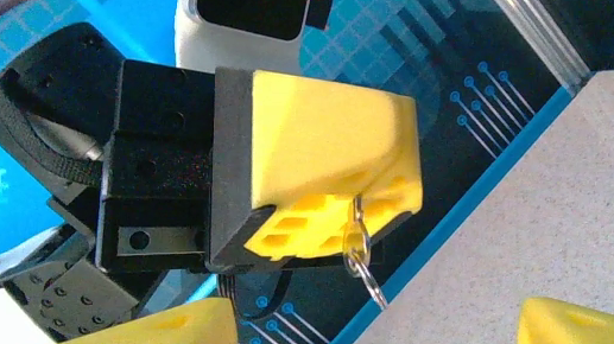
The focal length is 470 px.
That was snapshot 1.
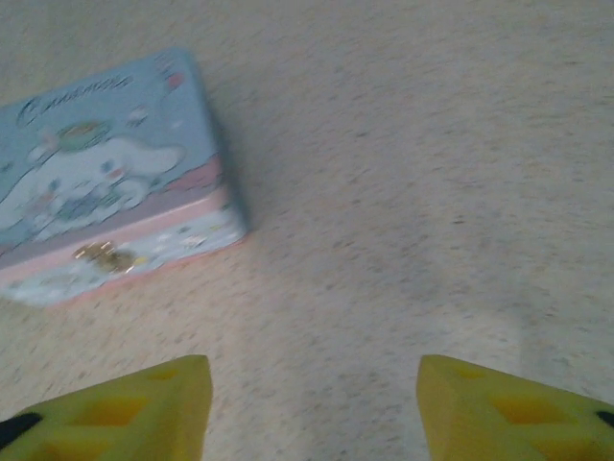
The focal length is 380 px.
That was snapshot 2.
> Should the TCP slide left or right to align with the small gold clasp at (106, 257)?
Left.
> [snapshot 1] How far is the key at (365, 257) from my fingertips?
2.5 cm.
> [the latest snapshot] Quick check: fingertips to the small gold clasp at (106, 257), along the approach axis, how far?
13.2 cm.
